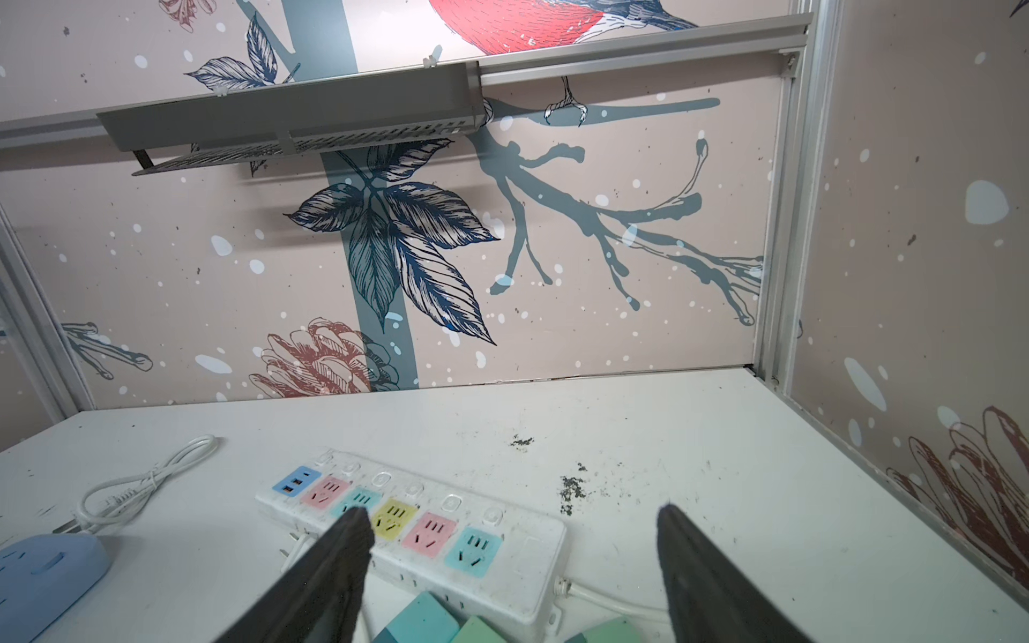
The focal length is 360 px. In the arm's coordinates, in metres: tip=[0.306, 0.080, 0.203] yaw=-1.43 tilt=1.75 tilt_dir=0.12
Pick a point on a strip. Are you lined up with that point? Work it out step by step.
Strip: pixel (529, 548)
Where the gripper would land if lowered vertically: below the image
Error right in the image ≈ 0.003 m
Error up in the image ≈ 0.140 m
Image right, in the arm's axes = (cos(yaw), sin(yaw)) = (cos(-1.43), sin(-1.43)) = (0.140, -0.990)
Image up, in the arm's axes = (-sin(yaw), cos(yaw)) = (0.990, 0.140)
Move = error right × image right + error up × image up = 0.003 × (0.140, -0.990) + 0.140 × (0.990, 0.140) = (0.139, 0.017) m
Goal = tip + move = (0.306, 0.080) + (0.139, 0.017) = (0.445, 0.097) m
Length of the move = √(0.139² + 0.017²) = 0.140 m
Lined up (within 0.02 m)? 0.140 ≥ 0.02, so no
